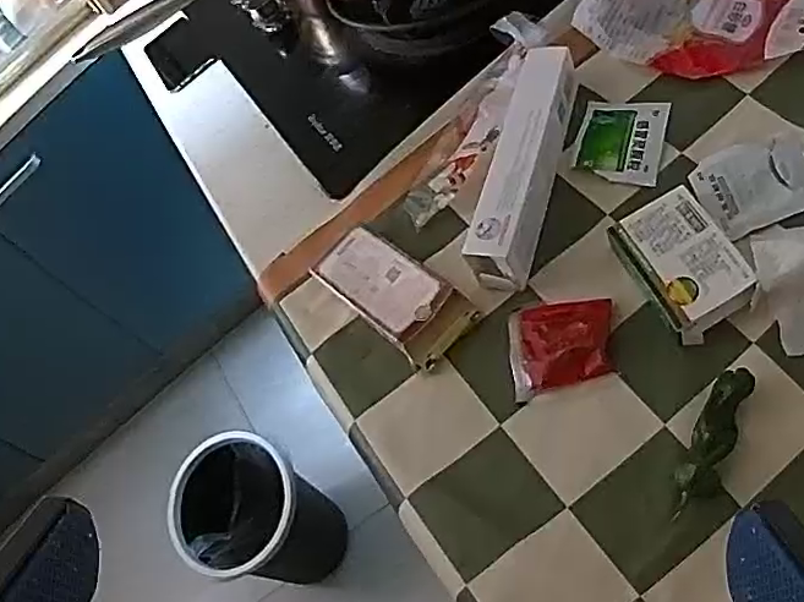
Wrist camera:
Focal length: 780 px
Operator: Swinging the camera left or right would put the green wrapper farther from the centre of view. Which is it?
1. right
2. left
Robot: 2
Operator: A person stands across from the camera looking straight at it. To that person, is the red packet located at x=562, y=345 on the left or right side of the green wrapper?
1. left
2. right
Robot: 2
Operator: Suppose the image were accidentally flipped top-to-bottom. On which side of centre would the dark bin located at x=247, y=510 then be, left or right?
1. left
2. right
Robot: 1
